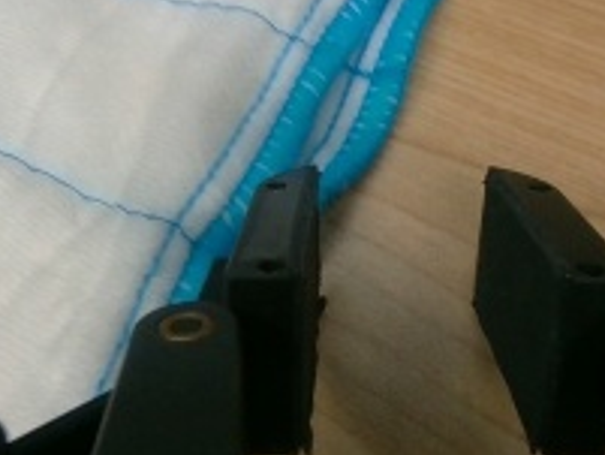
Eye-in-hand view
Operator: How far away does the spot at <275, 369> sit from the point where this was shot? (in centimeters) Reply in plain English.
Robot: The depth of the spot at <275, 369> is 7.5 centimeters.
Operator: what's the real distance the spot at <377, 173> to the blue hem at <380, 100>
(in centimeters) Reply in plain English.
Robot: The distance of the spot at <377, 173> from the blue hem at <380, 100> is about 1.6 centimeters.
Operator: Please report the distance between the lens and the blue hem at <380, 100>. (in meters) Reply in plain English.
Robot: The distance from the camera to the blue hem at <380, 100> is 0.129 meters.
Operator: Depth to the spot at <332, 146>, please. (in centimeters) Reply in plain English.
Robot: Along the camera's viewing axis, the spot at <332, 146> is 12.7 centimeters out.
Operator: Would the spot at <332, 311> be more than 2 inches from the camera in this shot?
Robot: yes
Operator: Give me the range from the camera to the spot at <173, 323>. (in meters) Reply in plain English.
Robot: Along the camera's viewing axis, the spot at <173, 323> is 0.072 meters out.
